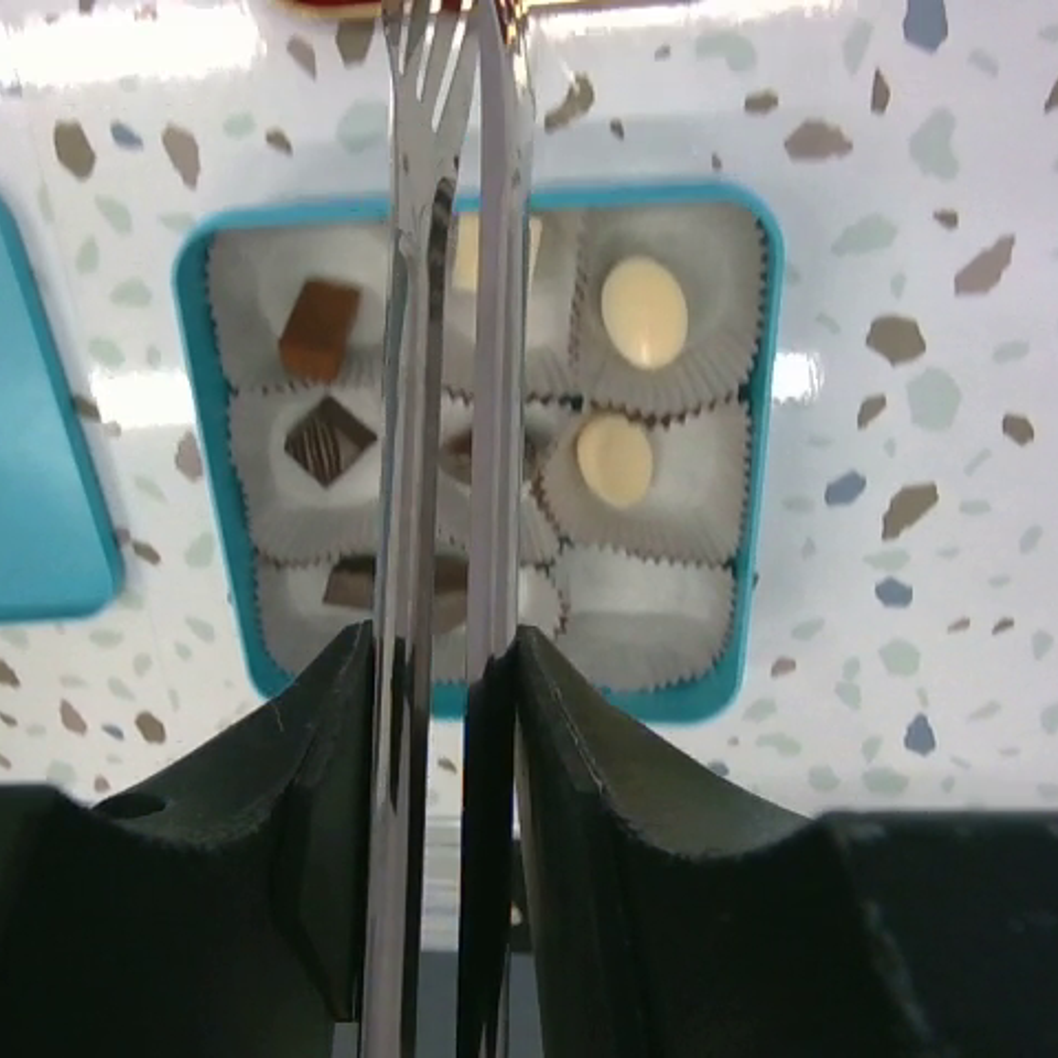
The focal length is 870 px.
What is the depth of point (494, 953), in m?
0.115
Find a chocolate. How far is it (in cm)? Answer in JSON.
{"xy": [329, 439], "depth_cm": 32.7}
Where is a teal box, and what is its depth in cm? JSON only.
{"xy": [686, 704], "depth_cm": 32.7}
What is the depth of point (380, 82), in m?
0.287
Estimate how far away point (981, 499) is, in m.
0.324
